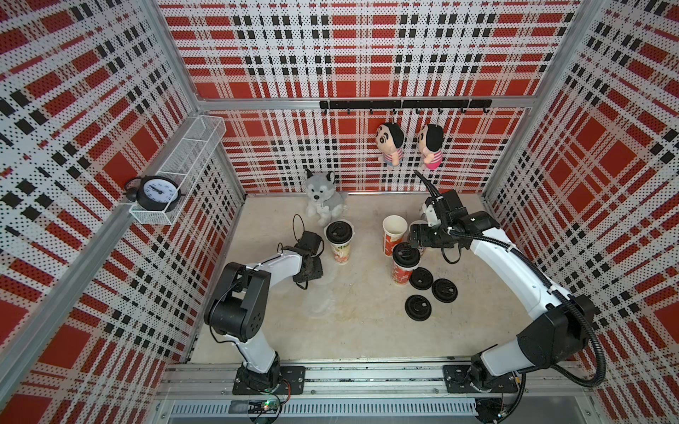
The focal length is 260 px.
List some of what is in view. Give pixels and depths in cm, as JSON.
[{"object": "red paper cup front", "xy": [401, 277], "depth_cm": 87.5}, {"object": "black round clock", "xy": [156, 193], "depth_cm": 65.3}, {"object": "white wire basket shelf", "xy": [163, 199], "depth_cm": 65.2}, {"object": "grey white husky plush", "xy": [325, 201], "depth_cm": 104.0}]
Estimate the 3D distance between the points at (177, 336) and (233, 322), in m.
0.525
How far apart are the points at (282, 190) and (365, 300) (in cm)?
69.5
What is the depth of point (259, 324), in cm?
50.2
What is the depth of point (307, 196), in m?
1.036
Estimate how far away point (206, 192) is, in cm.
99.8
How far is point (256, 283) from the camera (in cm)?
49.0
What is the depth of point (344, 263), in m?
0.989
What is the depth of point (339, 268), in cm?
99.0
